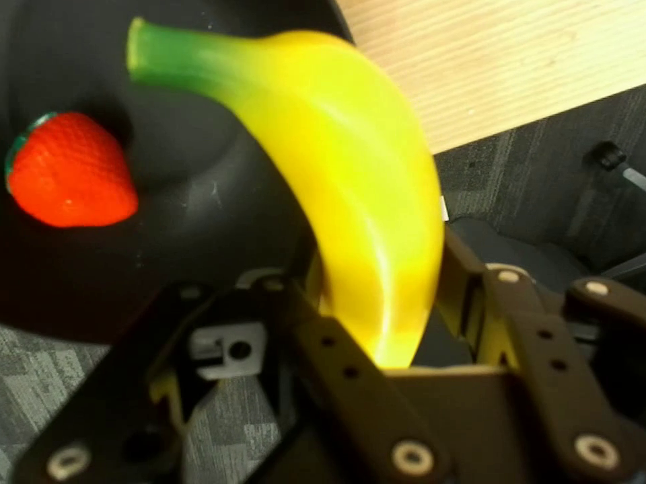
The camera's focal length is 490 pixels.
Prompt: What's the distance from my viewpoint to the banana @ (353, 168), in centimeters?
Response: Its depth is about 12 centimeters.

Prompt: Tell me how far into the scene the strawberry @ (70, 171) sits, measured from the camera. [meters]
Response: I'd say 0.21 meters.

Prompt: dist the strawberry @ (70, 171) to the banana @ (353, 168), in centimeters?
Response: Estimated: 14 centimeters.

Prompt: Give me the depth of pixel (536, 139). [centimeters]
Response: 111 centimeters or so.

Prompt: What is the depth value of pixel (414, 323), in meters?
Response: The depth is 0.15 meters.

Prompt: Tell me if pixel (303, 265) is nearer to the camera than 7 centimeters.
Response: No.

